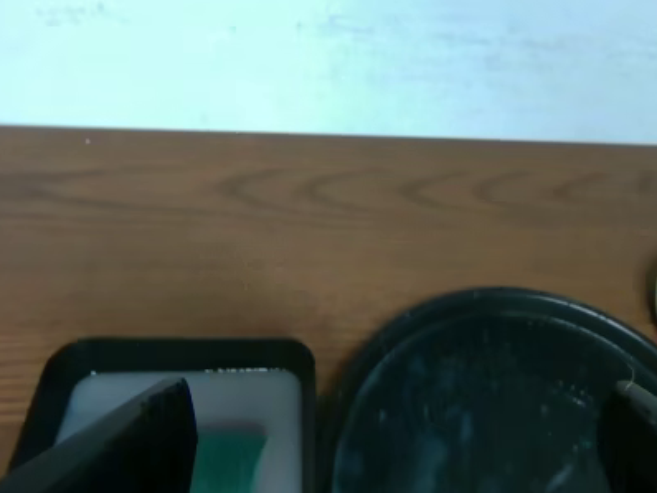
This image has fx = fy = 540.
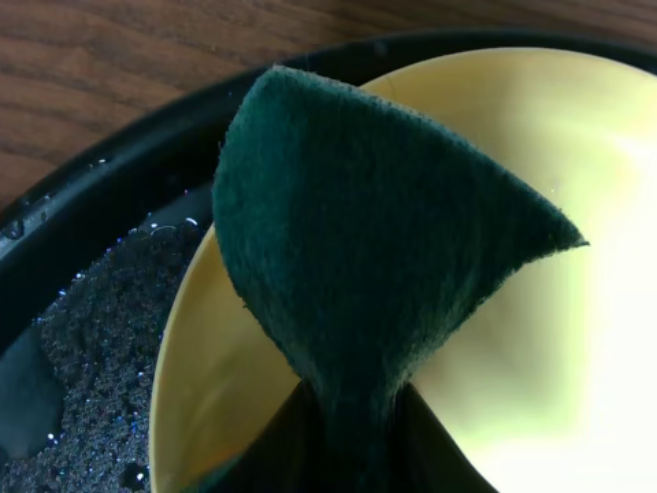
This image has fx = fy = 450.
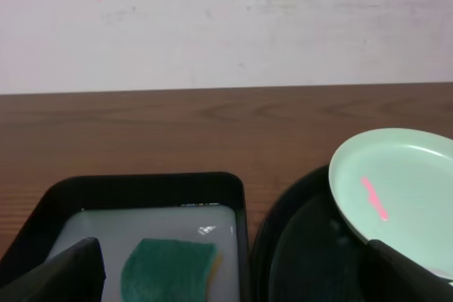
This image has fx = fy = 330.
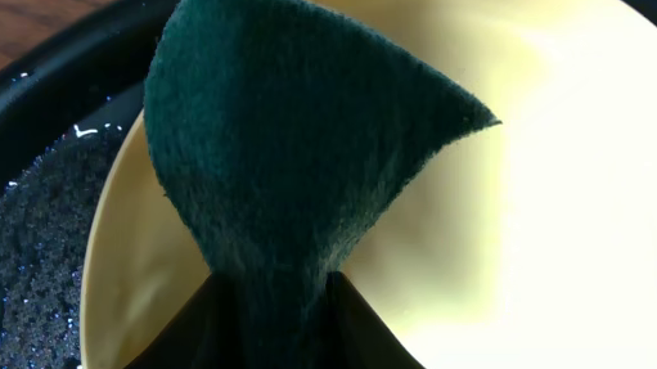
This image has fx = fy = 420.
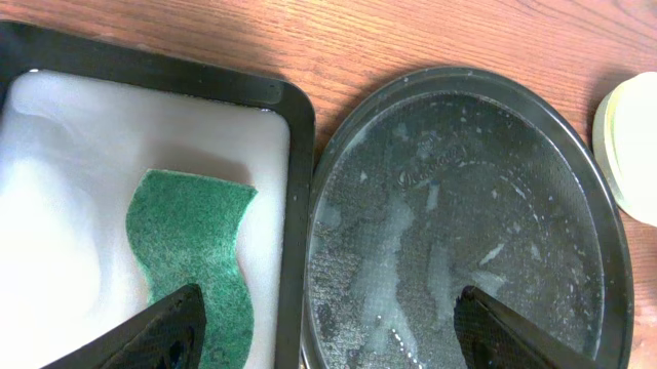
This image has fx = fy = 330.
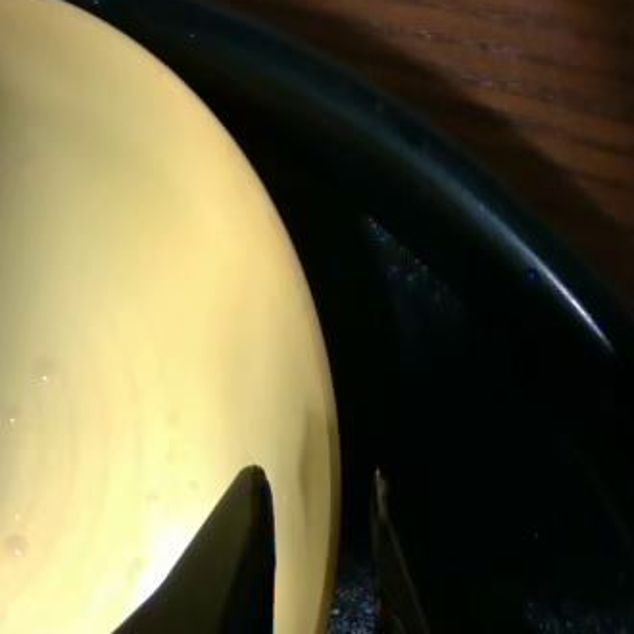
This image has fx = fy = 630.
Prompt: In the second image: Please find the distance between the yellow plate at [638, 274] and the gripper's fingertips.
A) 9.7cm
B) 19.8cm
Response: A

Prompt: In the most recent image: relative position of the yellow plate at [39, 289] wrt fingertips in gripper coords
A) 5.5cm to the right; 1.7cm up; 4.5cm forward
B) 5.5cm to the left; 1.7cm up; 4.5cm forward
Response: B

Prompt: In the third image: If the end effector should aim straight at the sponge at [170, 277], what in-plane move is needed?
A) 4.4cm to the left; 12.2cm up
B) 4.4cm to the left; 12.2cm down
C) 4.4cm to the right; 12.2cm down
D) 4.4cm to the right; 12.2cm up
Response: B

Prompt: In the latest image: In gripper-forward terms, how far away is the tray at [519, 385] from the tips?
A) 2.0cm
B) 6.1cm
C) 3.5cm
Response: A

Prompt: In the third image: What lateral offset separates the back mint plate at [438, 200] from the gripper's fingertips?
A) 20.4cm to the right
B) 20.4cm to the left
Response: A

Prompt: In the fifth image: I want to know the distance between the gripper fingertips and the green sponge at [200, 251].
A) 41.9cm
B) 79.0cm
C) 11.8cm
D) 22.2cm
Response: C

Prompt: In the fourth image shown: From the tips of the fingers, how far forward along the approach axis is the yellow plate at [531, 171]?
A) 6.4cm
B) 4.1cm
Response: B

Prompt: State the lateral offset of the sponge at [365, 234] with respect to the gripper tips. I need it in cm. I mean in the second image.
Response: 0.3cm to the right.

